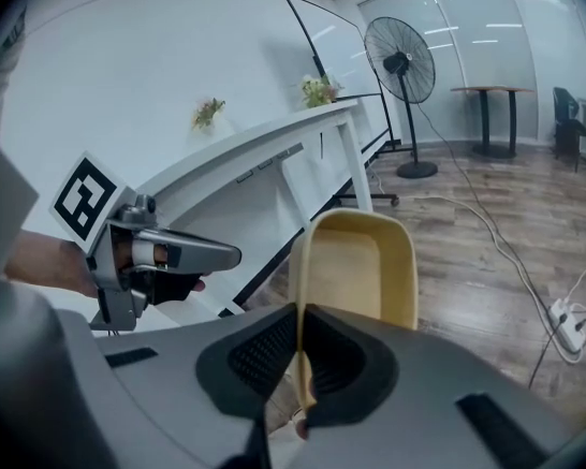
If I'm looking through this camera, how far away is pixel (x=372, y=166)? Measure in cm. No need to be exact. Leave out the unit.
178

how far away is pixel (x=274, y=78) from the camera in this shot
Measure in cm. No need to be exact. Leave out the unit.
84

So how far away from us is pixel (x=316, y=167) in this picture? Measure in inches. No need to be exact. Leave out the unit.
49

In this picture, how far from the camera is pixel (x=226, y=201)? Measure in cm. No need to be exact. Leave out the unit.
84

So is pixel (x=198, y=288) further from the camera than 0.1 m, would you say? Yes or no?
yes

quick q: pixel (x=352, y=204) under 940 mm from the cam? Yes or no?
no

